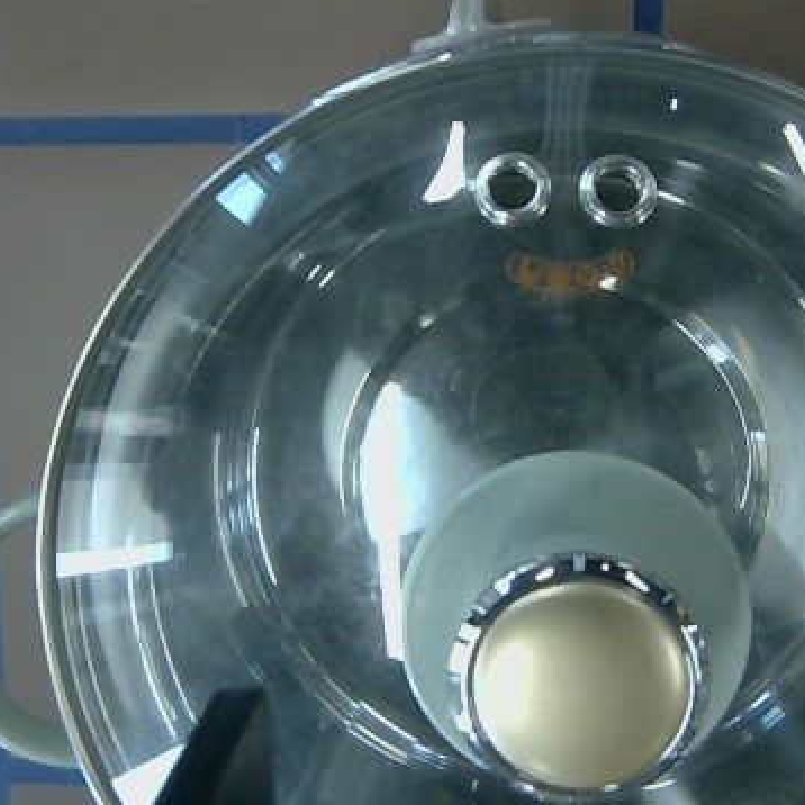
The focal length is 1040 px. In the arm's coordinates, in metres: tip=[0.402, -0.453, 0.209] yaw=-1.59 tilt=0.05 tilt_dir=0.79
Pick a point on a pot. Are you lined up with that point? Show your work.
Pot: at (545, 556)
Spot straight below the gripper: (577, 657)
Gap right in the picture ≈ -0.005 m
Gap up in the picture ≈ 0.014 m
Picture right, in the arm's axes = (cos(yaw), sin(yaw)) = (cos(-1.59), sin(-1.59)) = (-0.019, -1.000)
Picture up, in the arm's axes = (-sin(yaw), cos(yaw)) = (1.000, -0.019)
Move = gap right × picture right + gap up × picture up = -0.005 × (-0.019, -1.000) + 0.014 × (1.000, -0.019) = (0.014, 0.005) m
Target = tip + move = (0.402, -0.453) + (0.014, 0.005) = (0.416, -0.448) m
Length of the move = √(0.014² + 0.005²) = 0.015 m
Lined up (within 0.02 m)? 0.015 < 0.02, so yes
